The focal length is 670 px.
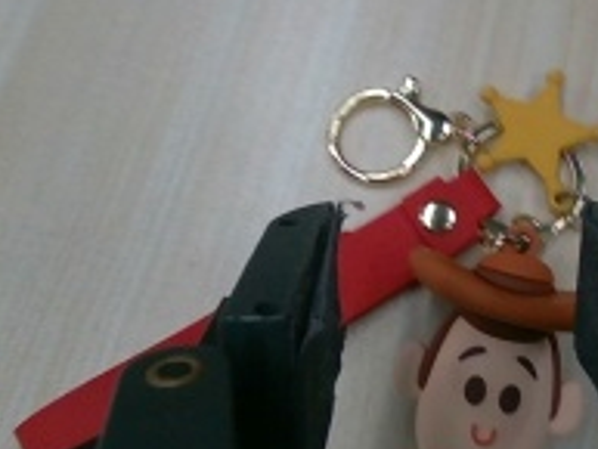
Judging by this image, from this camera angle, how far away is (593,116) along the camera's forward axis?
15.1 centimetres

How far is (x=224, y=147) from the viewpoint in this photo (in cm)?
16.5

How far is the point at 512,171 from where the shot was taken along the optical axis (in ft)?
0.491

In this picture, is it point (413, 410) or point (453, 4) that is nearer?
point (413, 410)

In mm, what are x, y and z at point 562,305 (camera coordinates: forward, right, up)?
(113, 46, -14)

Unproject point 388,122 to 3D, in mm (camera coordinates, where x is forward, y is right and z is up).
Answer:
(159, 22, 24)

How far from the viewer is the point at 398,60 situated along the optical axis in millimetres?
164

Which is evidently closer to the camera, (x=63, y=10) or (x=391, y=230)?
(x=391, y=230)

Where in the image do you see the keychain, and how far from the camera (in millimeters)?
(478, 379), 118 millimeters

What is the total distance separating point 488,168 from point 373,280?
37mm

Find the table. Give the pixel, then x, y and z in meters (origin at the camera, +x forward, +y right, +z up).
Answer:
(32, 69), at (0.182, -0.066, 0.039)

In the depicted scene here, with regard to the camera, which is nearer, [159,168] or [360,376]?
[360,376]

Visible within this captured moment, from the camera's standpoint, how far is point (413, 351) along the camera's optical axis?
0.141m

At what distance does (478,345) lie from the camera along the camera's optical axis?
11.9 cm

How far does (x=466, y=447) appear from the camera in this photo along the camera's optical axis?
0.118 meters

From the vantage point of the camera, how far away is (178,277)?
15.8cm

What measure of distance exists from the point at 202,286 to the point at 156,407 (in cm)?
9.1

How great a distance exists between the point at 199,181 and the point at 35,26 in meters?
0.064

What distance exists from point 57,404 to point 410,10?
0.119 metres
